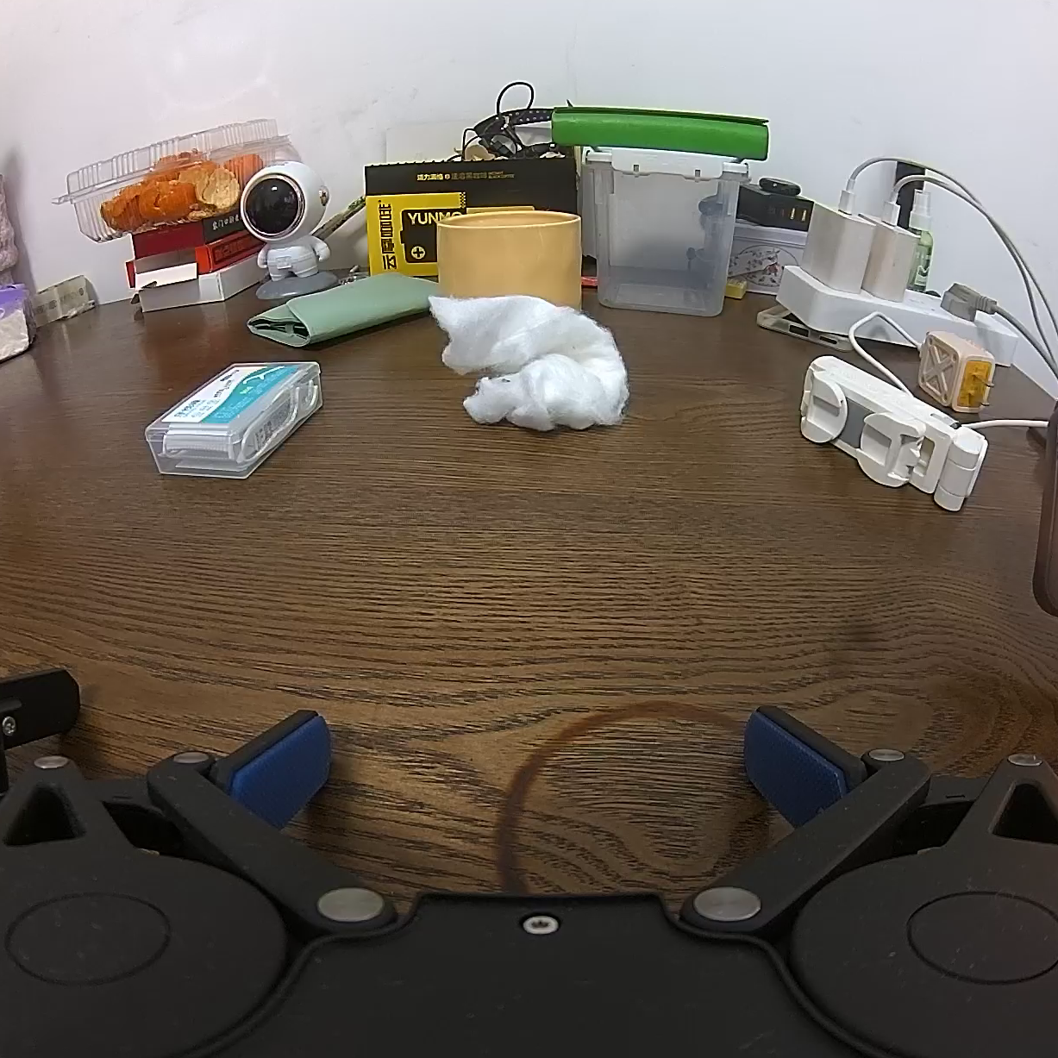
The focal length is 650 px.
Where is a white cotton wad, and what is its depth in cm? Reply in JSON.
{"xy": [558, 371], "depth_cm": 28.3}
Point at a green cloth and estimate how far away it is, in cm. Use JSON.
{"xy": [385, 297], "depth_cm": 44.2}
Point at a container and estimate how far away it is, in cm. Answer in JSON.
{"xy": [664, 208], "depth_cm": 40.2}
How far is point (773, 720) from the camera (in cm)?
12.4
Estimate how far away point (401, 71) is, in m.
0.50
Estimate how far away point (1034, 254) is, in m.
0.49
